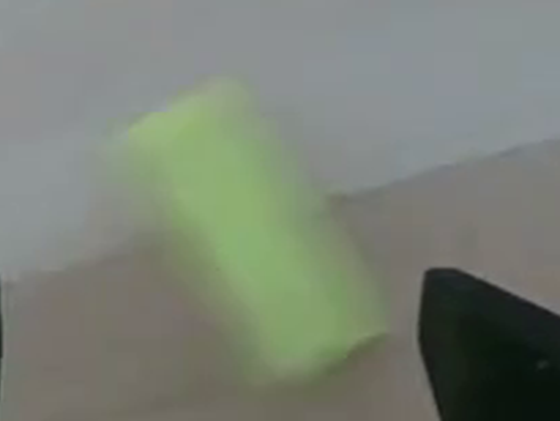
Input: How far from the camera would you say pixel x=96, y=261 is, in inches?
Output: 5.8 in
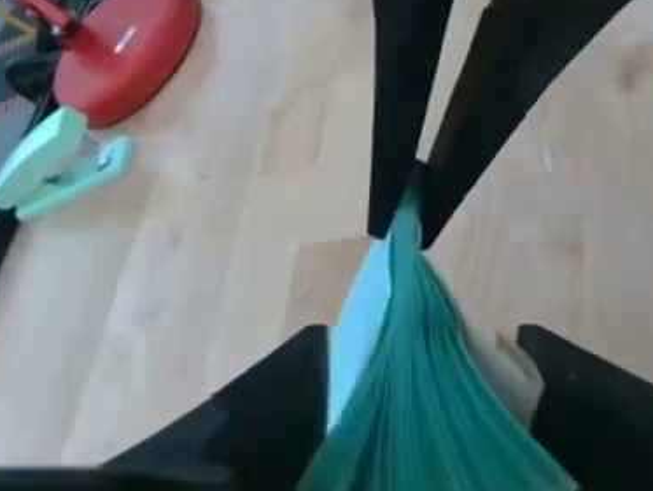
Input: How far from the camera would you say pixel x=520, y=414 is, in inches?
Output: 3.6 in
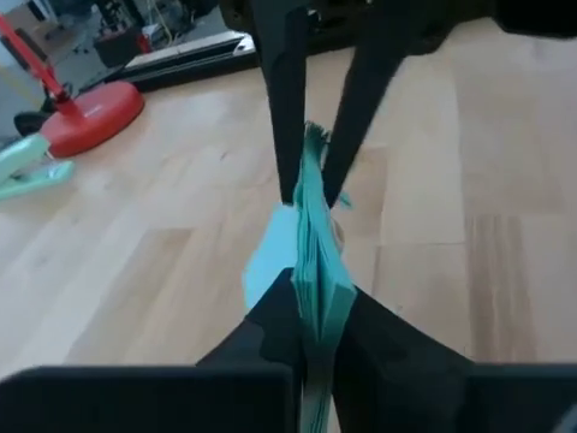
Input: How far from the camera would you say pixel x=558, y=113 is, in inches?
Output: 10.5 in
